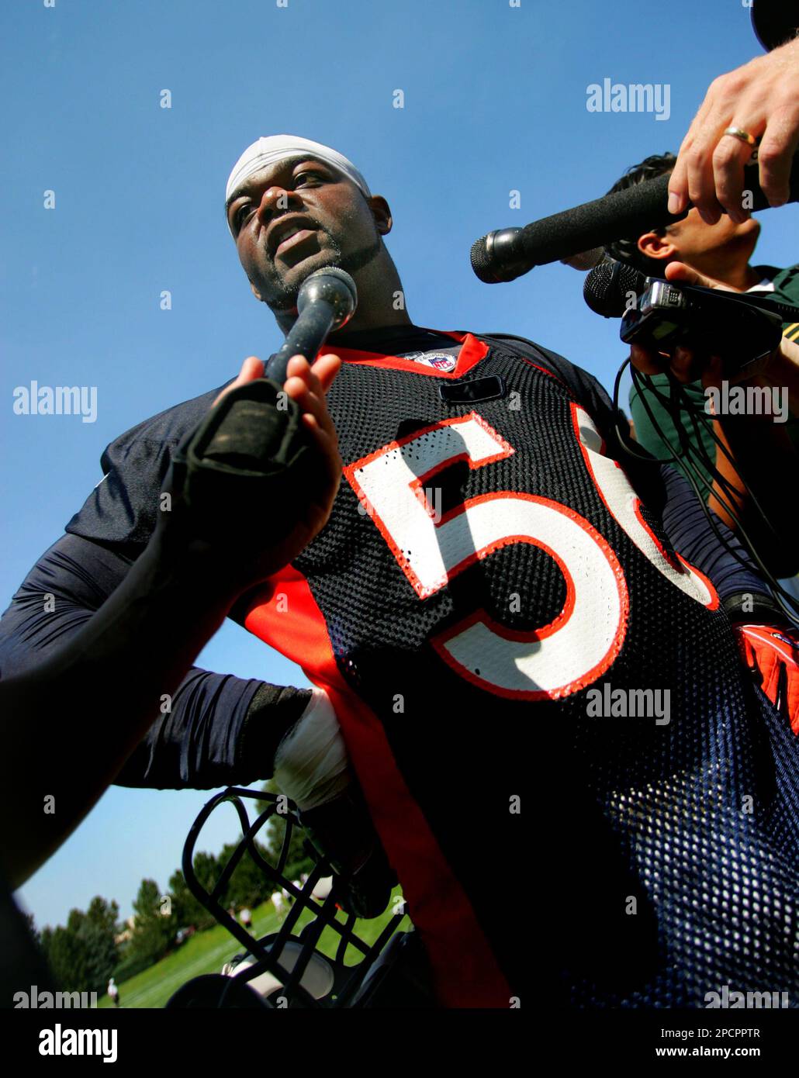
Quick one: depth of point (587, 588)? [cm] Digits only.
Answer: 77.6
is the black football helmet nearer to camera compared to the black mesh jersey at (502, 682)
Reply YES or NO.
Answer: NO
does point (763, 674) sit further than 50 cm away from the lens
Reply YES or NO.
Answer: YES
depth from camera for point (706, 304)
[cm] Digits only.
Answer: 84.7
